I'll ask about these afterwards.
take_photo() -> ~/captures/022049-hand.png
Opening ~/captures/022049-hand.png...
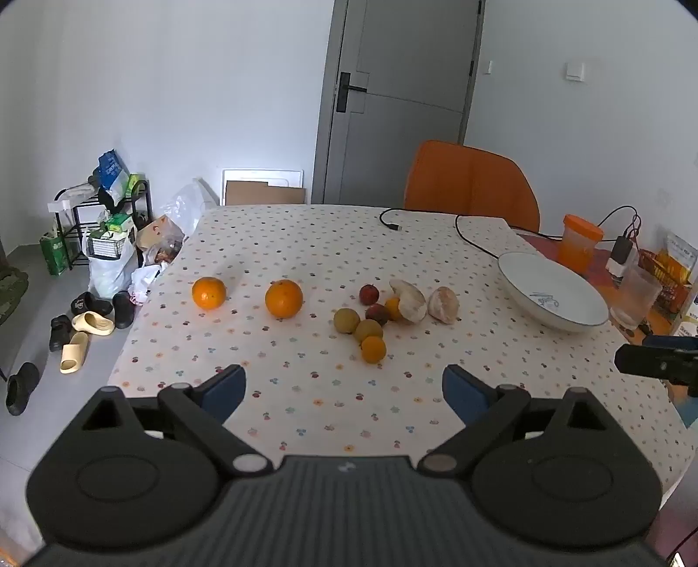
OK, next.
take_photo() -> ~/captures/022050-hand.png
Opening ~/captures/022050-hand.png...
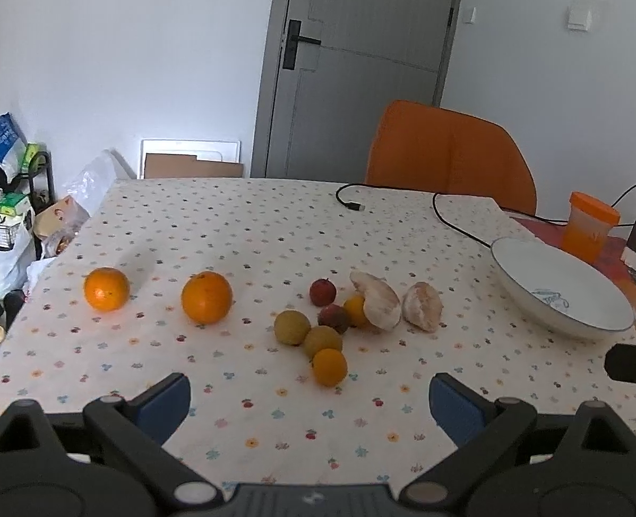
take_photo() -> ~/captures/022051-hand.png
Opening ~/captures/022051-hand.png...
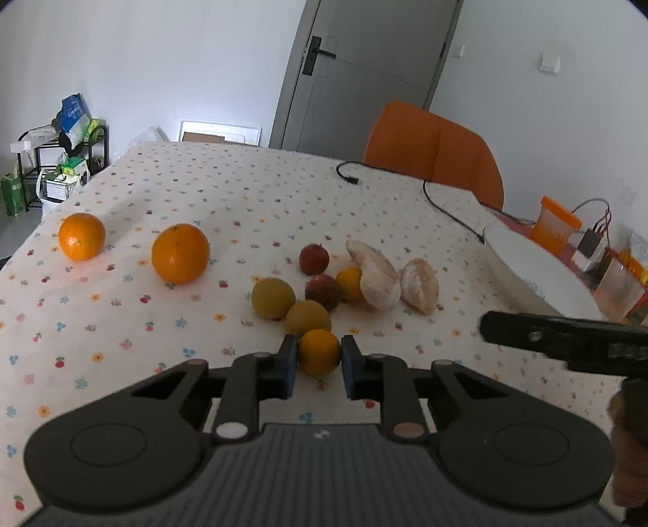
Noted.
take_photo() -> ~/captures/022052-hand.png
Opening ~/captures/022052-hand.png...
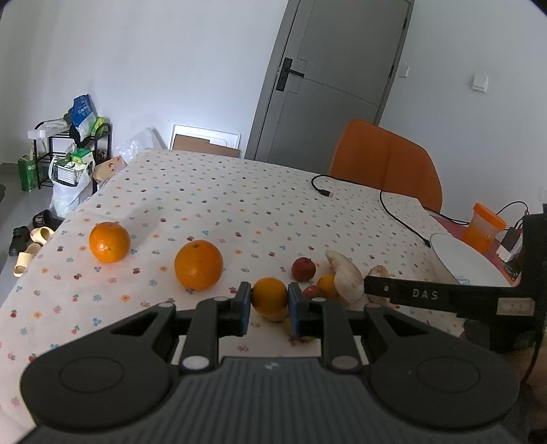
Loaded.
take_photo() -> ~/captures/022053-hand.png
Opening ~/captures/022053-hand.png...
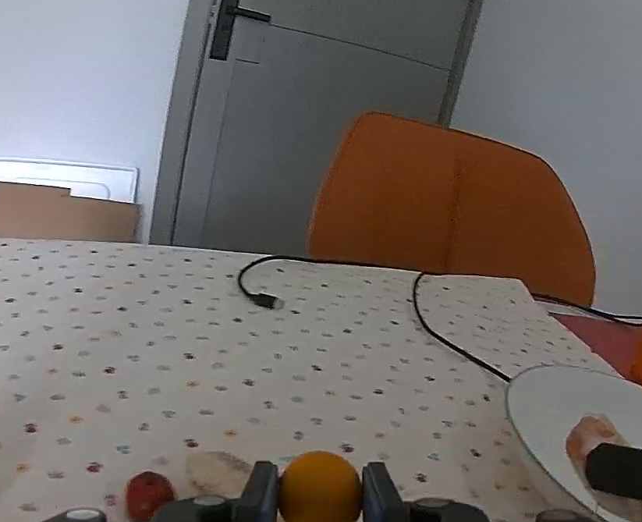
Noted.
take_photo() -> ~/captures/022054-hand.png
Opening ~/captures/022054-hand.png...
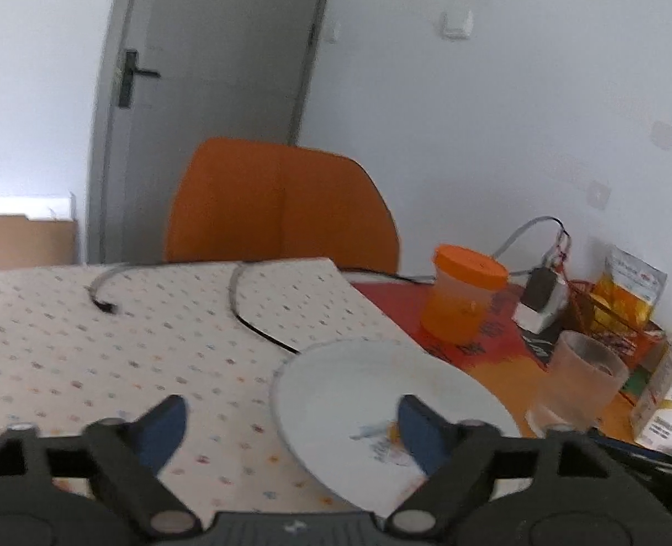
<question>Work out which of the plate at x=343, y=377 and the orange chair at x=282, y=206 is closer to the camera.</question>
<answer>The plate.</answer>
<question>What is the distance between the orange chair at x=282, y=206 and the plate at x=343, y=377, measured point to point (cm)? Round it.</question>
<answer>52 centimetres.</answer>
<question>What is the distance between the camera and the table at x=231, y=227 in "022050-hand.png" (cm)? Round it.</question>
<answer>47 centimetres.</answer>
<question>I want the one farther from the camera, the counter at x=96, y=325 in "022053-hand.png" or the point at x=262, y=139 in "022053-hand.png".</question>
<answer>The point at x=262, y=139 in "022053-hand.png".</answer>
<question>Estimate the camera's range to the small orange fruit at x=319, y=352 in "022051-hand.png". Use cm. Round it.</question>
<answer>14 centimetres.</answer>
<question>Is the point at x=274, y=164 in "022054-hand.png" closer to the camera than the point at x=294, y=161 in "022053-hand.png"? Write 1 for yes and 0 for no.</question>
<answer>1</answer>
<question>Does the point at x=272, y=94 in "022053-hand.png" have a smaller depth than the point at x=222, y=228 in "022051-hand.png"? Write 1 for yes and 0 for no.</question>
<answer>0</answer>
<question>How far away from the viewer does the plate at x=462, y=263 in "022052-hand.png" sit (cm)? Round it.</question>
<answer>37 centimetres.</answer>
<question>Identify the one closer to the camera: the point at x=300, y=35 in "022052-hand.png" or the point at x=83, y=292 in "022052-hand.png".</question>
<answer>The point at x=83, y=292 in "022052-hand.png".</answer>
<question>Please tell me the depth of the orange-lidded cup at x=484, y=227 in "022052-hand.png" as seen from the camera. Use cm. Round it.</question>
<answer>45 centimetres.</answer>
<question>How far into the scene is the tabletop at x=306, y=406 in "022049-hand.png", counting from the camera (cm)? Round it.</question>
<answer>26 centimetres.</answer>
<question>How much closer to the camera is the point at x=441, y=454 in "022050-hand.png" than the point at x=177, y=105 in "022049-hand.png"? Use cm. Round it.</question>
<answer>117 centimetres.</answer>
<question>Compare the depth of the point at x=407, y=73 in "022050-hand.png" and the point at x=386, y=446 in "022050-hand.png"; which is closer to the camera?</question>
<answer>The point at x=386, y=446 in "022050-hand.png".</answer>
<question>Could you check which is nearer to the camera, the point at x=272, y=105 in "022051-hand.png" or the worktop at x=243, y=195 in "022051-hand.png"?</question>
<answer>The worktop at x=243, y=195 in "022051-hand.png".</answer>
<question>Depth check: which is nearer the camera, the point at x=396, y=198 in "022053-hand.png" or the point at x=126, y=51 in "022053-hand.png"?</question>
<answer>The point at x=396, y=198 in "022053-hand.png".</answer>
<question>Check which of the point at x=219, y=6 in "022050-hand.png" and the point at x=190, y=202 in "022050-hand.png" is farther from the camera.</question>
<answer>The point at x=219, y=6 in "022050-hand.png".</answer>
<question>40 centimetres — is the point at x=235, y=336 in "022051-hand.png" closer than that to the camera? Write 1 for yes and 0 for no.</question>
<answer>1</answer>
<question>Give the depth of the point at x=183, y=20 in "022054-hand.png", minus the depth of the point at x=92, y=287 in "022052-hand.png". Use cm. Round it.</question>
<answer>114 centimetres.</answer>
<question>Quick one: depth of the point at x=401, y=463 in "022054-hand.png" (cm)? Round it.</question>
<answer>29 centimetres.</answer>
